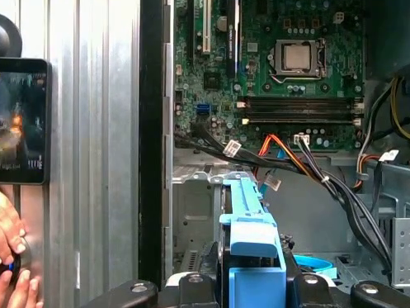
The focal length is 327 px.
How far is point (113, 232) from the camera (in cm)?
43.7
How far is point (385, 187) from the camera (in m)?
0.359
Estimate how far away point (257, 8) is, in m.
0.418
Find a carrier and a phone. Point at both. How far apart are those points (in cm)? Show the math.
Carrier: at (247, 254), depth ≈ 11.9 cm
Phone: at (18, 120), depth ≈ 42.2 cm
Offset across the image ≈ 28.5 cm
Depth offset = 42.2 − 11.9 = 30.3 cm
Straight-line distance = √(offset across the image² + depth offset²) = √(28.5² + 30.3²) = 41.6 cm
